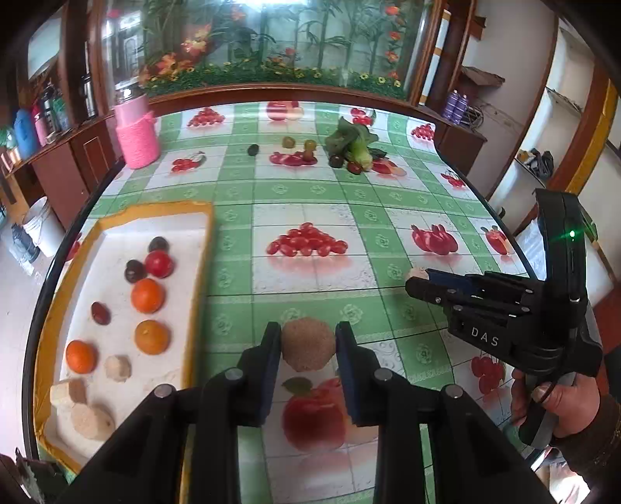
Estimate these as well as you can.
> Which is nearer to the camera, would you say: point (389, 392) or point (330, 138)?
point (389, 392)
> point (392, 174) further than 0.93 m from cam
nope
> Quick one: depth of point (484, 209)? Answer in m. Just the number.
0.406
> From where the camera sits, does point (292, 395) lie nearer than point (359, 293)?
yep
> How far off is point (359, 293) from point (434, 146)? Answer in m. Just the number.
0.568
